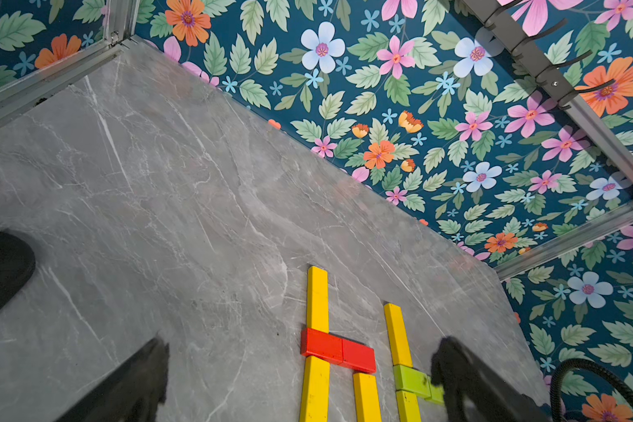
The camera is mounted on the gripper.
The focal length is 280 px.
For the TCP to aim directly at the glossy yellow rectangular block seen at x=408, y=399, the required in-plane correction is 143mm to the right and 339mm down.
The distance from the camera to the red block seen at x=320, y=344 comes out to 364mm.
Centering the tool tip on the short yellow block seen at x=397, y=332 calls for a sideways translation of 145mm to the right.
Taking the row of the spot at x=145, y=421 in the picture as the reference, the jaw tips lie above it.
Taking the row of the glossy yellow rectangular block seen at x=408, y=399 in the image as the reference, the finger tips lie above it.
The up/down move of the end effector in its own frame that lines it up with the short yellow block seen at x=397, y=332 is 308mm down.
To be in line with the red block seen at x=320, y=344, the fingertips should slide 15mm to the right.
